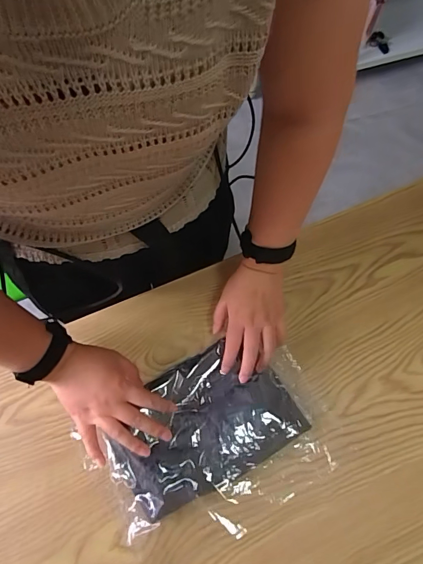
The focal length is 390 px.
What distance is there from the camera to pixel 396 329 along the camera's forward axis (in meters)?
0.568

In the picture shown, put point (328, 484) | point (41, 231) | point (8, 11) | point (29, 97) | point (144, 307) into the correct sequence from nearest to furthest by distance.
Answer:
point (8, 11), point (29, 97), point (41, 231), point (328, 484), point (144, 307)

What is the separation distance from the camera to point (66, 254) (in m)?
0.425

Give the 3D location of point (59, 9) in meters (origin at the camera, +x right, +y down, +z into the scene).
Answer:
(-0.070, -0.125, 0.179)

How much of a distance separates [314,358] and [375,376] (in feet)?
0.288

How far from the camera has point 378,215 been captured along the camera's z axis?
2.139ft

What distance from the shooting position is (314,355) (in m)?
0.547

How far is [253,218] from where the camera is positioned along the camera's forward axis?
1.491 feet

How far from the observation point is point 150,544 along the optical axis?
1.508 feet

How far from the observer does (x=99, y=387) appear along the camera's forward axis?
44.0 cm

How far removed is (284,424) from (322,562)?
0.160m

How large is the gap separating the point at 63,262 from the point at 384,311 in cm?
44.9

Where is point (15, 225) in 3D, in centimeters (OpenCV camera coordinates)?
(-18.1, -5.2, 36.0)

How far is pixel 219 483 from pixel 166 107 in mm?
408

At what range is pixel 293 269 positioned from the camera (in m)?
0.599

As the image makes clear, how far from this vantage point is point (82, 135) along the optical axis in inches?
9.05

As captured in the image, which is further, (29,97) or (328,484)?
(328,484)

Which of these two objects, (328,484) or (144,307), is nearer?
(328,484)

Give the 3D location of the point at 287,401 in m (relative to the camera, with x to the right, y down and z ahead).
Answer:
(0.097, 0.154, 0.501)

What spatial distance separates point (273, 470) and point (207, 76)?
0.434 meters

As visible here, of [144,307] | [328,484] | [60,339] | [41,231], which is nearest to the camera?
[41,231]

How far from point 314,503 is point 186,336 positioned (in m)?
0.266

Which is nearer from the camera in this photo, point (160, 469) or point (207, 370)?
point (160, 469)
